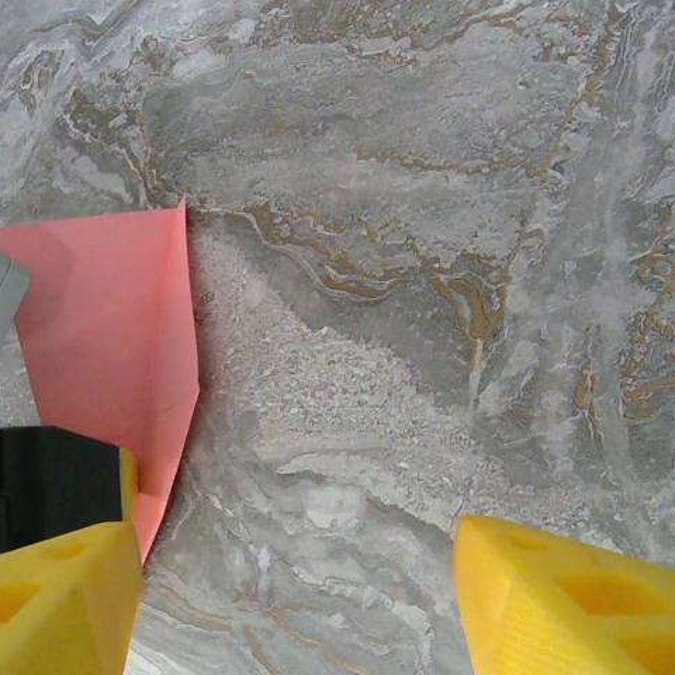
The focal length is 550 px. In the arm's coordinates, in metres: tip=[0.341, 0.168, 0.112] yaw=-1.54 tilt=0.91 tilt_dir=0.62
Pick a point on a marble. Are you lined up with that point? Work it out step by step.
Marble: pixel (466, 214)
Spot straight below the gripper: (477, 518)
Error right in the picture ≈ 0.009 m
Error up in the picture ≈ 0.098 m
Picture right, in the arm's axes = (cos(yaw), sin(yaw)) = (cos(-1.54), sin(-1.54)) = (0.031, -1.000)
Picture up, in the arm's axes = (-sin(yaw), cos(yaw)) = (1.000, 0.031)
Move = error right × picture right + error up × picture up = 0.009 × (0.031, -1.000) + 0.098 × (1.000, 0.031) = (0.098, -0.006) m
New position = tip + move = (0.341, 0.168) + (0.098, -0.006) = (0.439, 0.162) m
Distance to move = √(0.098² + (-0.006)²) = 0.098 m
Lined up (within 0.02 m)? 0.098 ≥ 0.02, so no
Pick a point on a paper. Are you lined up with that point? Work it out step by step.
Paper: pixel (103, 322)
Spot straight below the gripper: (477, 518)
Error right in the picture ≈ -0.163 m
Error up in the picture ≈ 0.090 m
Picture right, in the arm's axes = (cos(yaw), sin(yaw)) = (cos(-1.54), sin(-1.54)) = (0.031, -1.000)
Picture up, in the arm's axes = (-sin(yaw), cos(yaw)) = (1.000, 0.031)
Move = error right × picture right + error up × picture up = -0.163 × (0.031, -1.000) + 0.090 × (1.000, 0.031) = (0.085, 0.166) m
New position = tip + move = (0.341, 0.168) + (0.085, 0.166) = (0.426, 0.334) m
Distance to move = √(0.085² + 0.166²) = 0.186 m
Lined up (within 0.02 m)? 0.186 ≥ 0.02, so no
